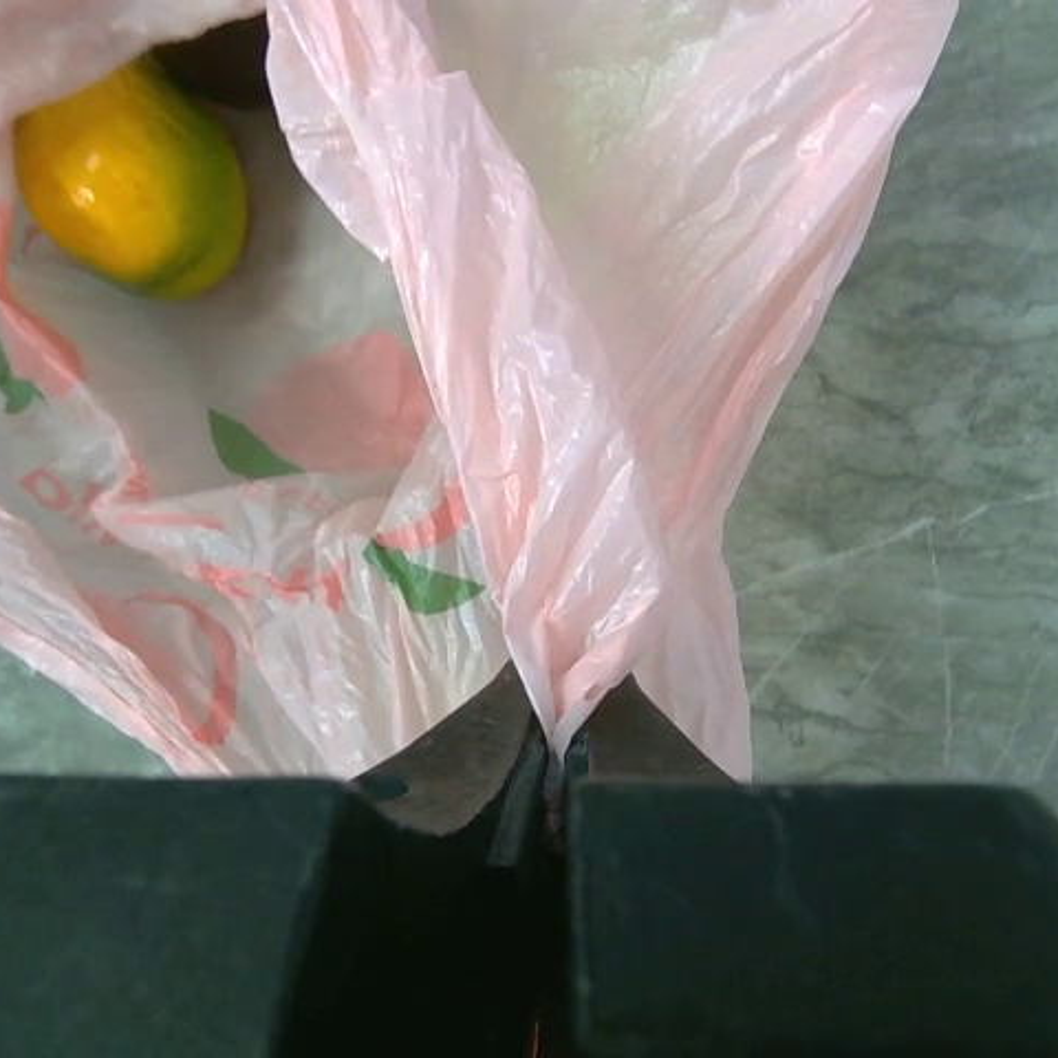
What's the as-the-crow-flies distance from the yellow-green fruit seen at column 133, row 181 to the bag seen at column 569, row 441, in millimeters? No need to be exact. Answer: 212 mm
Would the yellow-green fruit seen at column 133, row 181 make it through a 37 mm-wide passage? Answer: no
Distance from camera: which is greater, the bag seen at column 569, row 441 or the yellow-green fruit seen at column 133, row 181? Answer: the yellow-green fruit
